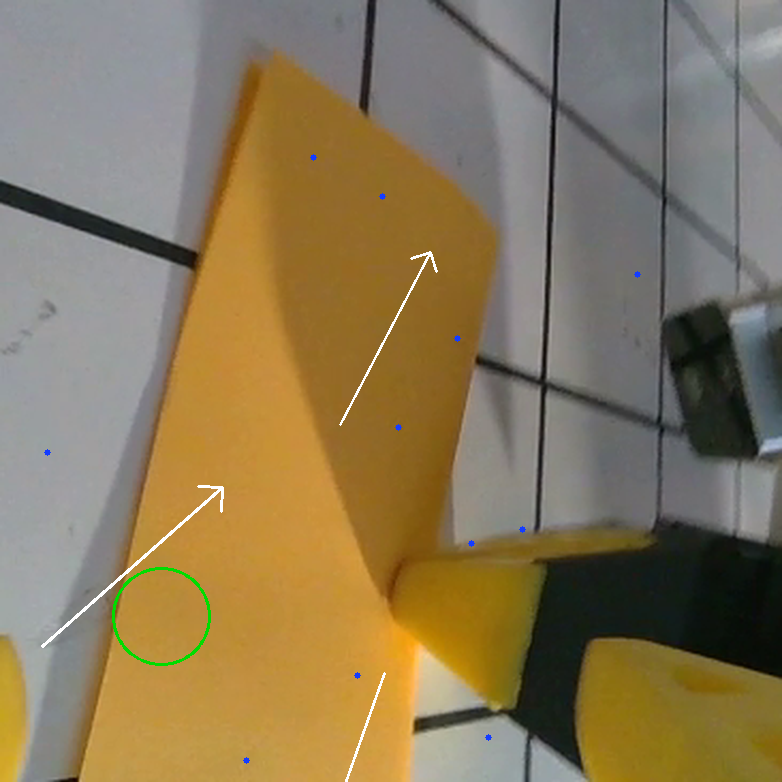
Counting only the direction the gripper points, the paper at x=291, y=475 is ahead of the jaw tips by 90 millimetres.
